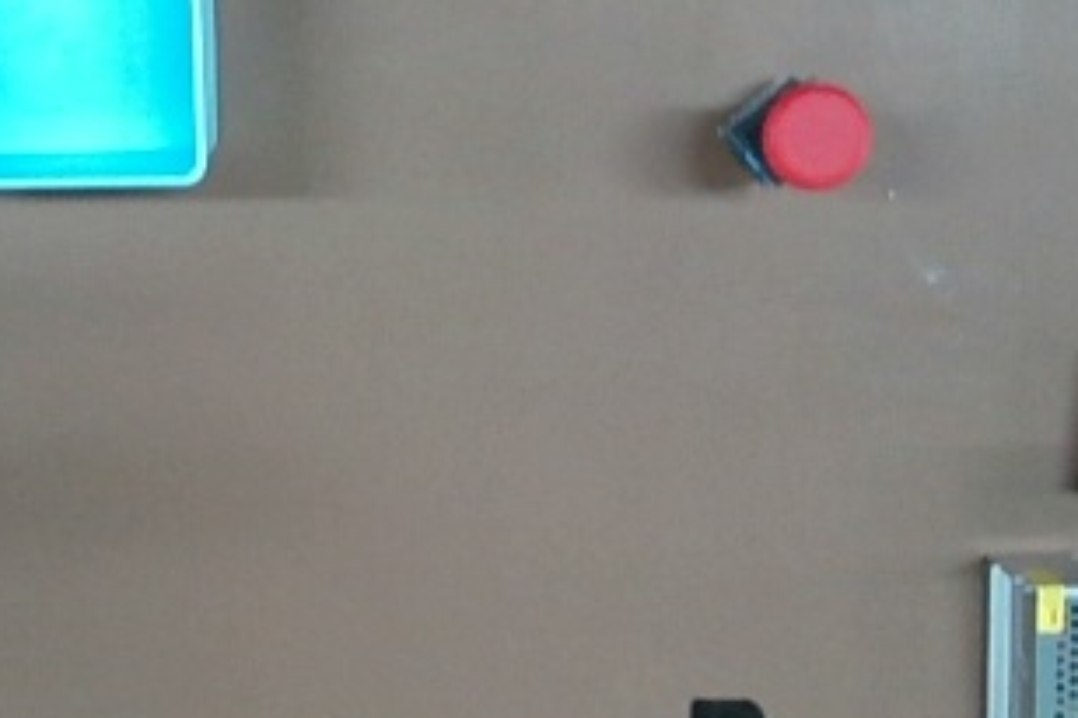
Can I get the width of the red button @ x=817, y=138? 1.5 in
